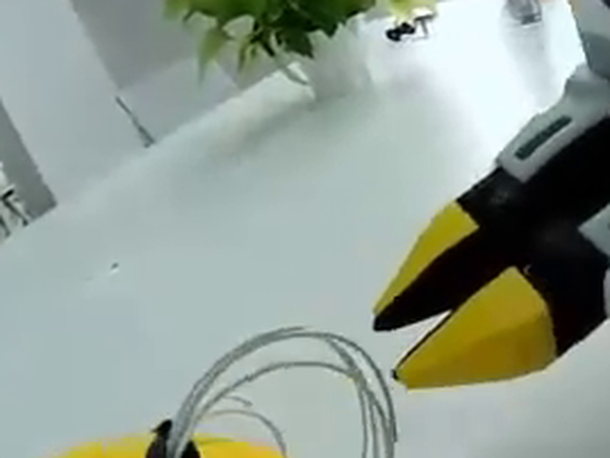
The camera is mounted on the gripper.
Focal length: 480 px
<question>What's the extra depth of the point at <342, 153> beyond the point at <158, 402>?</question>
<answer>Just about 29.5 cm.</answer>
<question>What's the camera's distance to the point at <190, 203>?</question>
<answer>Around 63.5 cm.</answer>
<question>Give me the depth of the point at <99, 124>.</question>
<answer>The camera is 268.9 cm from the point at <99, 124>.</answer>
<question>Estimate depth: the point at <7, 226>.</question>
<answer>Close to 190.0 cm.</answer>
